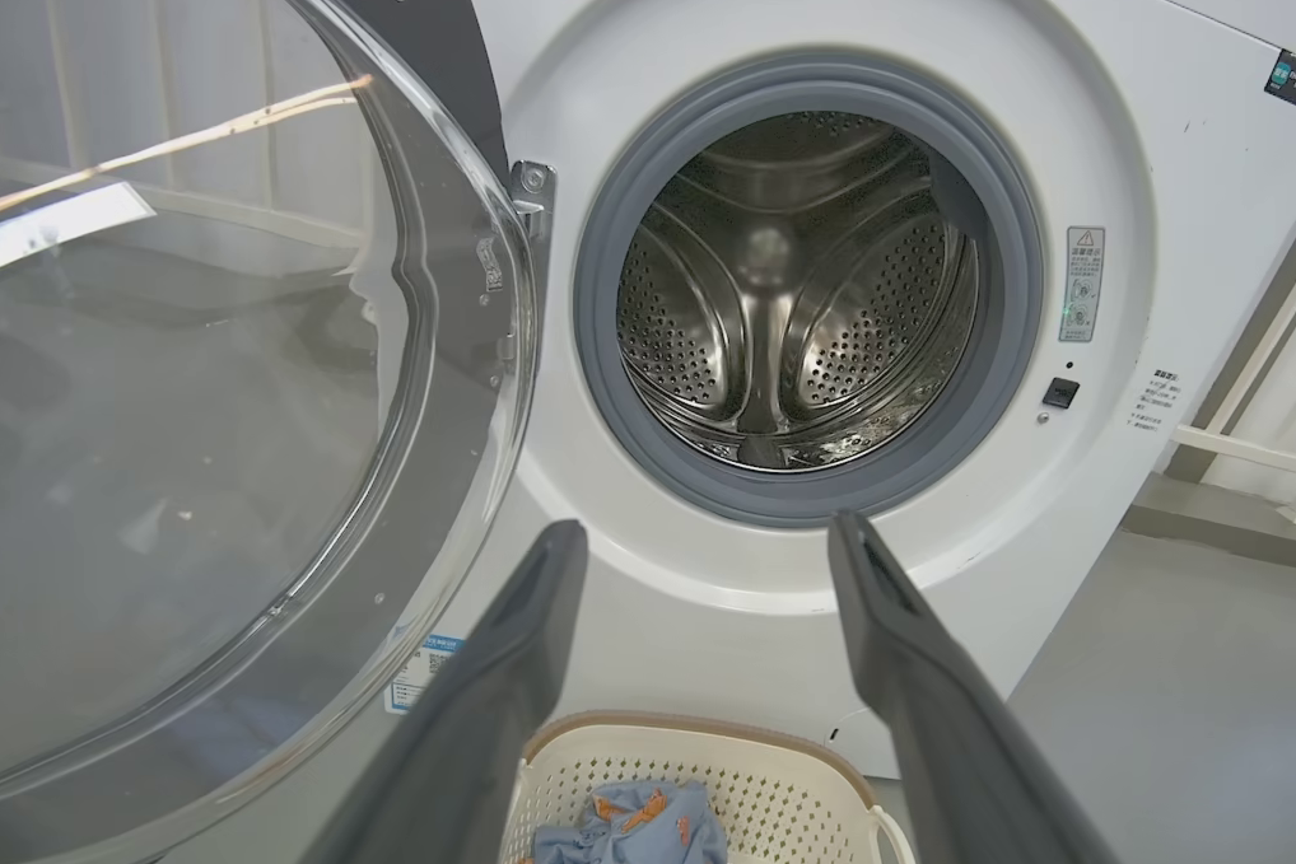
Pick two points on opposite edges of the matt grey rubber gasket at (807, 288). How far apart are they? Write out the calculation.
True size ≈ 31.5 cm
Endpoints: (576, 331), (1040, 246)
Apparent size = √((1040 − 576)² + (331 − 246)²) = 472 px
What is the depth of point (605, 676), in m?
0.57
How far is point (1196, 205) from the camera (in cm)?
39.4
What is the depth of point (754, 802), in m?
0.55
